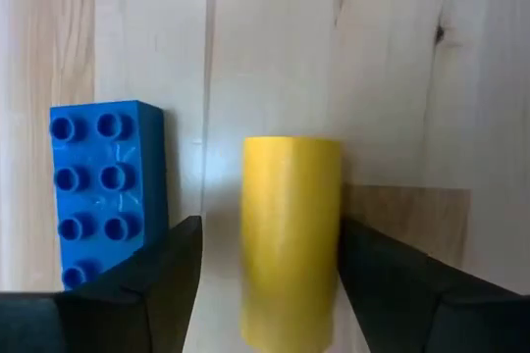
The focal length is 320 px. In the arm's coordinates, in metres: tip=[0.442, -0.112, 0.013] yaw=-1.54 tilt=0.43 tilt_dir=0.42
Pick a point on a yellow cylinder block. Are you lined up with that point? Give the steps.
Yellow cylinder block: pixel (291, 235)
Going straight down, the gripper lands at: (269, 234)
Gap right in the picture ≈ 0.008 m
Gap up in the picture ≈ 0.003 m
Picture right, in the arm's axes = (cos(yaw), sin(yaw)) = (cos(-1.54), sin(-1.54)) = (0.031, -1.000)
Picture up, in the arm's axes = (-sin(yaw), cos(yaw)) = (1.000, 0.031)
Move = gap right × picture right + gap up × picture up = 0.008 × (0.031, -1.000) + 0.003 × (1.000, 0.031) = (0.003, -0.008) m
Target = tip + move = (0.442, -0.112) + (0.003, -0.008) = (0.445, -0.120) m
Length of the move = √(0.003² + (-0.008)²) = 0.009 m
Lined up (within 0.02 m)? 0.009 < 0.02, so yes
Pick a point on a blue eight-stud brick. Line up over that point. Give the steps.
Blue eight-stud brick: pixel (105, 191)
Going straight down, the gripper lands at: (269, 234)
Gap right in the picture ≈ -0.050 m
Gap up in the picture ≈ 0.016 m
Picture right, in the arm's axes = (cos(yaw), sin(yaw)) = (cos(-1.54), sin(-1.54)) = (0.031, -1.000)
Picture up, in the arm's axes = (-sin(yaw), cos(yaw)) = (1.000, 0.031)
Move = gap right × picture right + gap up × picture up = -0.050 × (0.031, -1.000) + 0.016 × (1.000, 0.031) = (0.014, 0.050) m
Target = tip + move = (0.442, -0.112) + (0.014, 0.050) = (0.456, -0.062) m
Length of the move = √(0.014² + 0.050²) = 0.052 m
Lined up before the move (within 0.02 m)? 0.052 ≥ 0.02, so no
